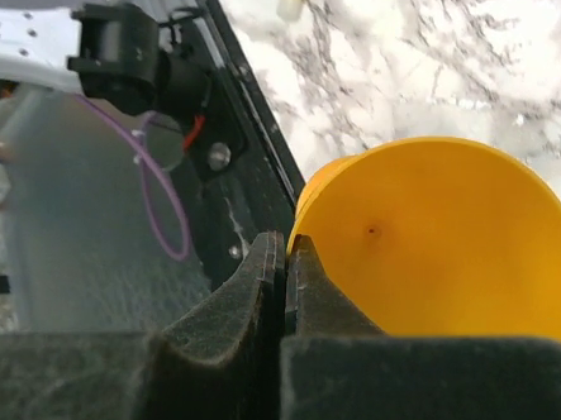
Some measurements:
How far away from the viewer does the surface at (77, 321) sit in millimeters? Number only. 656
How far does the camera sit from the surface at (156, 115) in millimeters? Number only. 605
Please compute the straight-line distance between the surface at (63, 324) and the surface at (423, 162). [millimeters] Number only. 640
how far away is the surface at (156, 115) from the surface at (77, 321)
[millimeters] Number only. 284
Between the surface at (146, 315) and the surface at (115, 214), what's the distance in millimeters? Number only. 141
